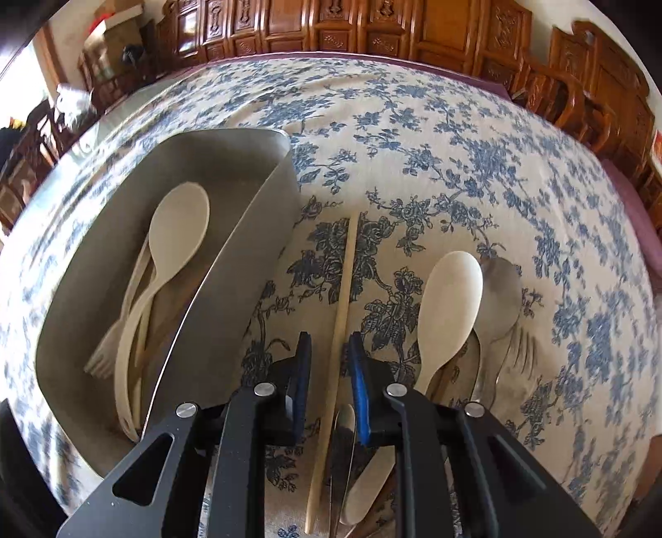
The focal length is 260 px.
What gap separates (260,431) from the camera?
2.41 inches

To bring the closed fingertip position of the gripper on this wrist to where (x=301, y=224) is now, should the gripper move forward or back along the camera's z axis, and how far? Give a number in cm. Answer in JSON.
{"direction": "forward", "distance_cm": 3.9}

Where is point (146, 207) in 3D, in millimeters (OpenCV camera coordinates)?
(-143, -57, 156)

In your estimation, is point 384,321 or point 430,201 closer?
point 384,321

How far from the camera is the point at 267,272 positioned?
0.468 feet

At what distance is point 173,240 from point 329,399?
13.7cm

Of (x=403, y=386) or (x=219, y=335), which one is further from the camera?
(x=219, y=335)

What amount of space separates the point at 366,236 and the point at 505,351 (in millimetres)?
115

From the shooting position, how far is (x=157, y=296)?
0.146 meters

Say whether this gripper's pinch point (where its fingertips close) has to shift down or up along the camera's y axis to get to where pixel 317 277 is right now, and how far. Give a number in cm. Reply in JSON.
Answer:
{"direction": "up", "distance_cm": 3.8}

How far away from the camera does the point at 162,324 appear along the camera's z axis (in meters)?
0.137

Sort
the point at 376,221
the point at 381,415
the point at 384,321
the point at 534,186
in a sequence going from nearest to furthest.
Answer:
the point at 381,415 < the point at 384,321 < the point at 376,221 < the point at 534,186

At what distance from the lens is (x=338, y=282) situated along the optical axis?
147 mm

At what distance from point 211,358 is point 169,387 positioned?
0.027 meters

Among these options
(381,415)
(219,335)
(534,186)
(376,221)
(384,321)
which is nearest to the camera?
(381,415)

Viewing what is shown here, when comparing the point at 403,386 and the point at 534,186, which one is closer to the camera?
the point at 403,386

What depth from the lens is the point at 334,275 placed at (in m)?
0.150

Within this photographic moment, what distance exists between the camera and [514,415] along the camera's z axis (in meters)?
0.104

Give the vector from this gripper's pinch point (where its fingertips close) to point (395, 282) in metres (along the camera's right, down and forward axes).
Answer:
(0.038, -0.035, 0.017)

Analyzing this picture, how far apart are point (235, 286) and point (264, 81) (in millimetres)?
395

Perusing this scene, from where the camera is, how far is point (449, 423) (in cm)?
6.6

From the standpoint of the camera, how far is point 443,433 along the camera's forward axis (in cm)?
6.4

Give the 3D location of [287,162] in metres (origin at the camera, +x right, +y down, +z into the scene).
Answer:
(-0.022, -0.062, 0.125)

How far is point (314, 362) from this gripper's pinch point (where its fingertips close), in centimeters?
1.1

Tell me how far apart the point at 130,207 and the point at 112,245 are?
31mm

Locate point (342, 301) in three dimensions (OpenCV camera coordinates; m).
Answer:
(0.007, 0.012, 0.142)

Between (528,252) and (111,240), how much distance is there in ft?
1.025
